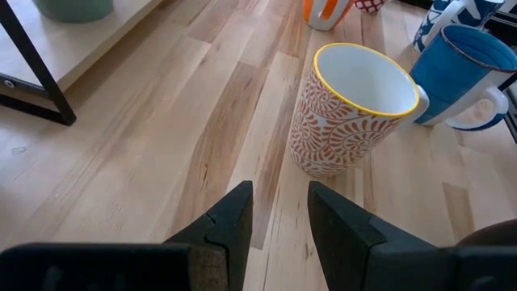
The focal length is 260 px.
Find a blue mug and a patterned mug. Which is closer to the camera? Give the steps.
Blue mug: pixel (464, 73), depth ≈ 27.1 cm
Patterned mug: pixel (355, 109), depth ≈ 17.9 cm
Comparison: 17.9 < 27.1
Closer to the camera: patterned mug
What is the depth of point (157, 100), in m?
0.285
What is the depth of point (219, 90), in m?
0.312
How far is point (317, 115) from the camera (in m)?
0.206
